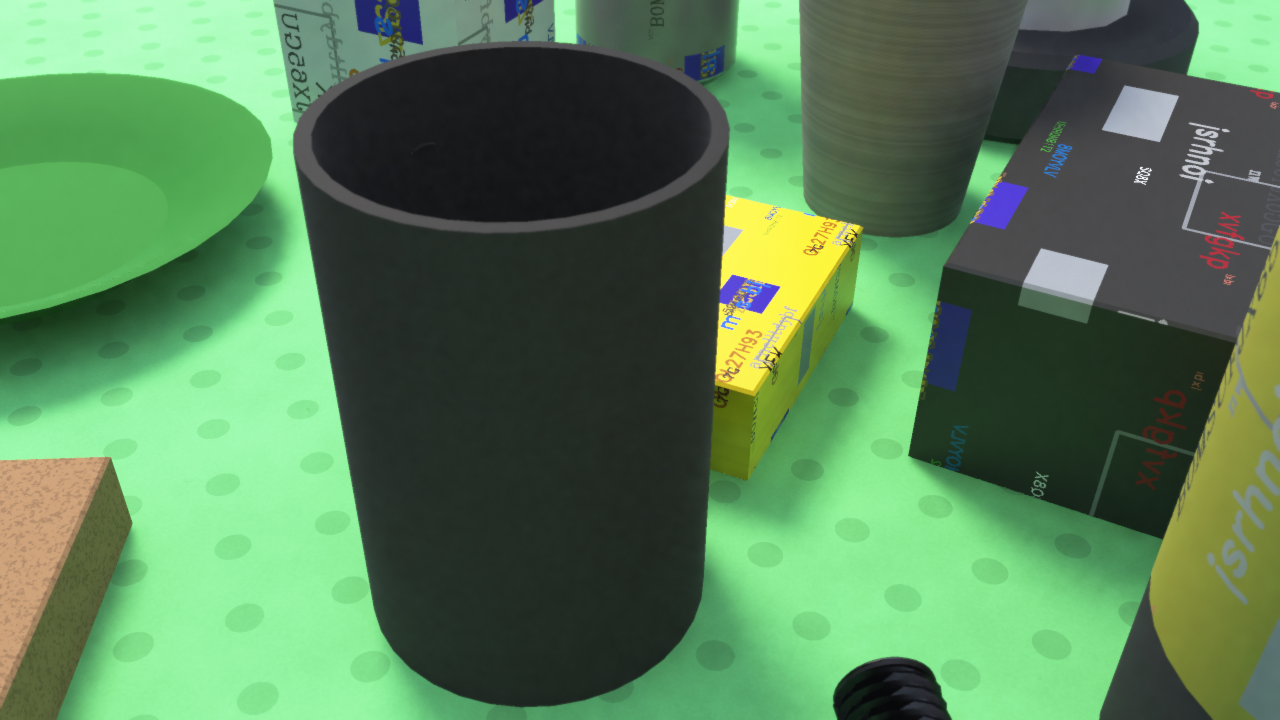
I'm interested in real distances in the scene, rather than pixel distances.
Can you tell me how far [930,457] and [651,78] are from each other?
12.7cm

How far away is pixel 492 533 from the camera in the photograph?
0.702 ft

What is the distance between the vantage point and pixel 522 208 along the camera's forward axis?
25.5 cm

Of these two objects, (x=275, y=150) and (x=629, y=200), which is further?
(x=275, y=150)

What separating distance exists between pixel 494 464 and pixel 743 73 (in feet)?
1.080

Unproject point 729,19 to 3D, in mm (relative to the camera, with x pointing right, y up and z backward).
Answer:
(35, 134, -476)

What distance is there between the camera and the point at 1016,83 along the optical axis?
1.410ft

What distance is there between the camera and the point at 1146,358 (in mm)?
259

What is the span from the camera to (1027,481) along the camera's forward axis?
0.291 metres

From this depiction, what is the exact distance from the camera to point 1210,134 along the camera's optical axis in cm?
32.4

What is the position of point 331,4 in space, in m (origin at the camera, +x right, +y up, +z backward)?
(-0.106, 0.122, -0.416)

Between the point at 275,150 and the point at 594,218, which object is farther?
the point at 275,150

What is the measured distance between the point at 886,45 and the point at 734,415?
0.130 meters

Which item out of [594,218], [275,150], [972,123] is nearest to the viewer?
[594,218]

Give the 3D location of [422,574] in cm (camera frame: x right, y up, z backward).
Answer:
(-4.1, -4.0, -22.7)

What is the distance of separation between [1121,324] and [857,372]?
0.087m

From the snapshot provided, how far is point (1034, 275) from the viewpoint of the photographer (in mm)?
266

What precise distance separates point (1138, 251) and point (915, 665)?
0.384ft

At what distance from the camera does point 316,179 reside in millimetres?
190

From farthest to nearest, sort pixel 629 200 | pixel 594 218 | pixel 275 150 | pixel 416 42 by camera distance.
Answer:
1. pixel 275 150
2. pixel 416 42
3. pixel 629 200
4. pixel 594 218

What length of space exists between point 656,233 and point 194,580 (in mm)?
147

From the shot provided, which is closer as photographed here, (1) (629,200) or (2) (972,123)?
(1) (629,200)

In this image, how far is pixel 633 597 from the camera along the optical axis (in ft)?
0.765
